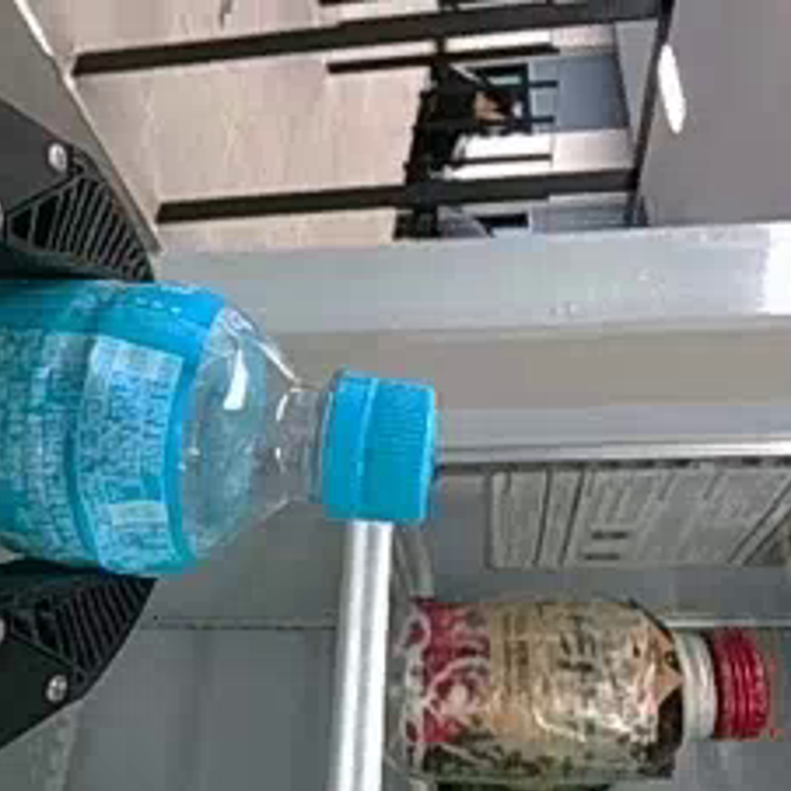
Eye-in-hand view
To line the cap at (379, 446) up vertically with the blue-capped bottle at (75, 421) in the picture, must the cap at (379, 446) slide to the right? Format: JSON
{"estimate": "no"}
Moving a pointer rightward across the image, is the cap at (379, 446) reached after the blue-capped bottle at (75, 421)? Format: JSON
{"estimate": "yes"}
